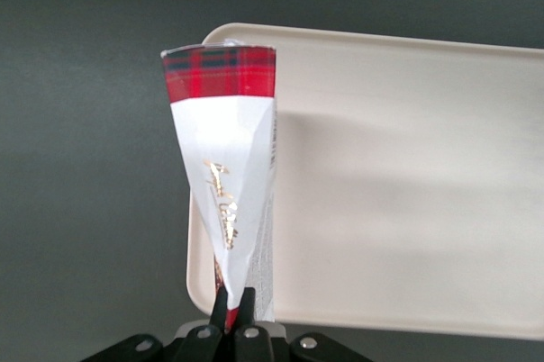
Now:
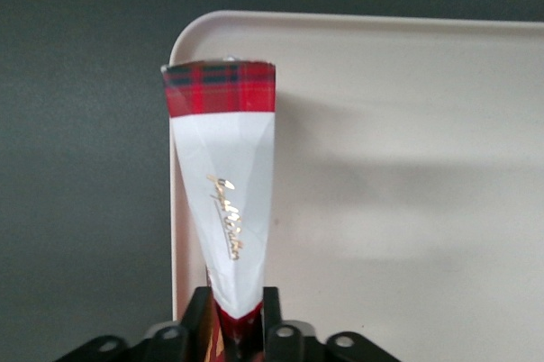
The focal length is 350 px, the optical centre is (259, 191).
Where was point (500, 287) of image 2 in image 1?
[432, 236]
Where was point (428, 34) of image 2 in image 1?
[383, 45]
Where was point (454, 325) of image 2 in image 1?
[397, 263]
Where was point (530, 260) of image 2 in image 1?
[454, 216]
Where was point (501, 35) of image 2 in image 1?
[435, 49]
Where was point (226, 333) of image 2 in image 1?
moved
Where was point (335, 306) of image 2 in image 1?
[309, 244]
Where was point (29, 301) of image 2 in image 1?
[81, 230]
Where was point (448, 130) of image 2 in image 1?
[396, 115]
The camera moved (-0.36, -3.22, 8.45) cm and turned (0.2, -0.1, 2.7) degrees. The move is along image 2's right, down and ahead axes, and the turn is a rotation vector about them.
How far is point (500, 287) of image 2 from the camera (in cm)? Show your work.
Match in image 1: (432, 236)
Lens distortion: small
With the camera's turn undone = (432, 236) rotated by (-0.2, 0.1, -2.7) degrees = (435, 229)
Parallax in x = 435 - 500 = -65 px
Pixels from centre = 435 - 259 = 176 px
Depth = (focal length × move right - pixels from centre × move ahead) / parallax = (350 × (-0.36) - 176 × 8.45) / (-65) = (-126 - 1487.2) / (-65) = -1613.2 / (-65) = 24.8 cm
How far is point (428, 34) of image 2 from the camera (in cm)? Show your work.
Match in image 1: (383, 45)
Lens distortion: small
With the camera's turn undone = (383, 45) rotated by (-0.2, 0.1, -2.7) degrees = (377, 41)
Parallax in x = 377 - 428 = -51 px
Pixels from centre = 377 - 259 = 118 px
Depth = (focal length × move right - pixels from centre × move ahead) / parallax = (350 × (-0.36) - 118 × 8.45) / (-51) = (-126 - 997.1) / (-51) = -1123.1 / (-51) = 22.0 cm
